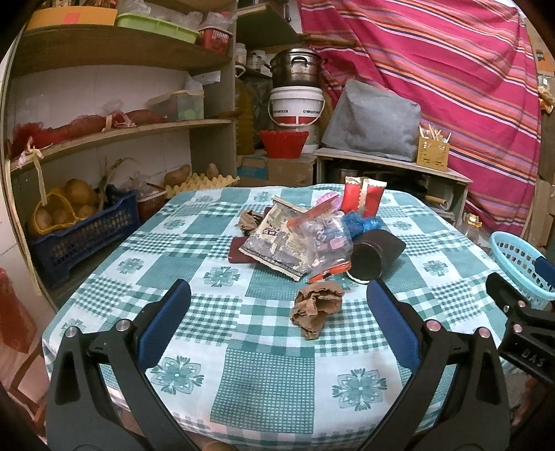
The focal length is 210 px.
Input: Measure the point at (191, 48) to the point at (444, 313), straight line. [centimeters] A rough figure will do. Don't use digits.
Output: ninety-three centimetres
Input: hey which is further back, the point at (256, 77) or the point at (399, 87)
Output: the point at (256, 77)
Input: distance camera the point at (164, 102)
[centimeters] A rough figure will do. Don't use digits.
Output: sixty-one centimetres
Input: distance camera the point at (191, 48)
[centimeters] A rough figure will do. Don't use digits.
Output: fifty-two centimetres
Input: whats closer to the camera the point at (277, 55) or the point at (444, 313)
Output: the point at (444, 313)
